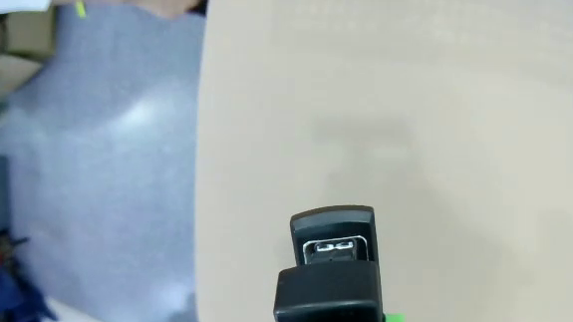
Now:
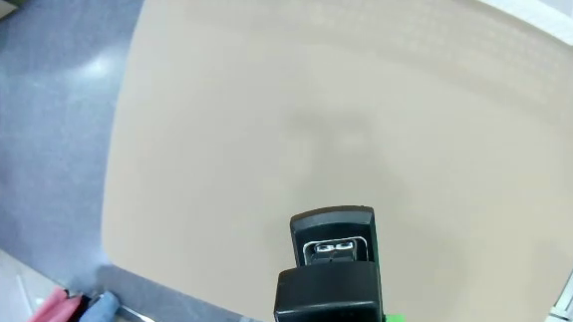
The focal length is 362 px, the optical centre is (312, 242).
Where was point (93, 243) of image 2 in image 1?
[163, 292]
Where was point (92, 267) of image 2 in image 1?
[164, 315]
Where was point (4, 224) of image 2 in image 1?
[66, 281]
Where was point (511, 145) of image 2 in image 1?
out of view
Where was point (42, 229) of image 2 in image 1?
[107, 282]
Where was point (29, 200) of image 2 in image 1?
[89, 255]
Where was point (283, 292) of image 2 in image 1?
on the gripper
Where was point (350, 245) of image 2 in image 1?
moved
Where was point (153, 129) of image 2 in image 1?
[247, 185]
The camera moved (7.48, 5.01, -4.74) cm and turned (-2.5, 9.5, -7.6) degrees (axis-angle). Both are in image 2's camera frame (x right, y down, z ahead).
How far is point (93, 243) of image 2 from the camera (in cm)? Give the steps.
In image 1: (163, 292)
Lens distortion: too large to triangulate
Estimated depth ≈ 154.4 cm
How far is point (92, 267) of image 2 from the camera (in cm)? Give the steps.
In image 1: (164, 315)
Lens distortion: too large to triangulate
Estimated depth ≈ 159.0 cm
